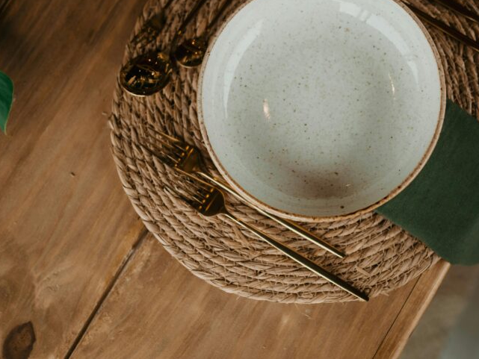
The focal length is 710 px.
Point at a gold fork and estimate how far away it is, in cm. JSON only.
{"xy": [218, 207], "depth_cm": 65.0}
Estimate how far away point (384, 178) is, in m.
0.612
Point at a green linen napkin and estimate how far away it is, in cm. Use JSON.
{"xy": [464, 192], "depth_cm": 65.4}
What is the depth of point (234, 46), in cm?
61.3
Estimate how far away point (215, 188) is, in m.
0.654
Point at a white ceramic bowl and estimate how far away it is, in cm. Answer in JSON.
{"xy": [321, 98], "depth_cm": 63.5}
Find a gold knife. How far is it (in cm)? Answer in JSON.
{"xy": [421, 13], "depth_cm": 66.1}
